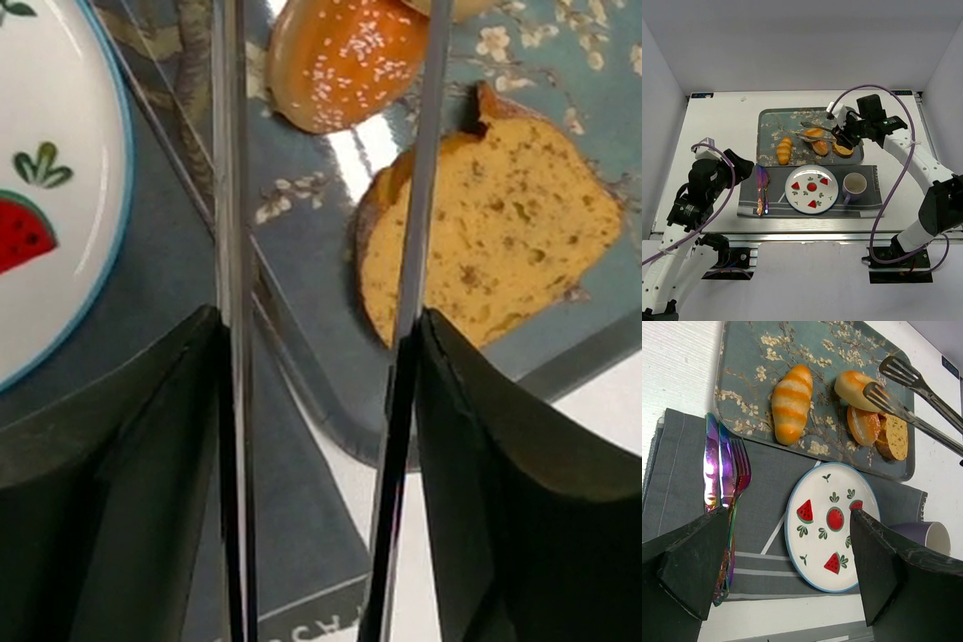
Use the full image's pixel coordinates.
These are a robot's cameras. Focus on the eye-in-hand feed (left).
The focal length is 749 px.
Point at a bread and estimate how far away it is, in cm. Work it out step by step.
Pixel: (348, 39)
Opposite edges: (287, 3), (392, 101)
Span in pixels = sqrt((392 - 287)**2 + (101 - 3)**2) = 144 px
Physical span ~ 5.3 cm
Distance = focal length * physical span / span in pixels = 749 * 5.3 / 144 = 27.6 cm
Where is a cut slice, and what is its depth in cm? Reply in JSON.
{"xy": [504, 229], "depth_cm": 30.4}
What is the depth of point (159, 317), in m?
0.30
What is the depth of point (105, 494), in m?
0.07
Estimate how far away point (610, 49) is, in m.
0.33
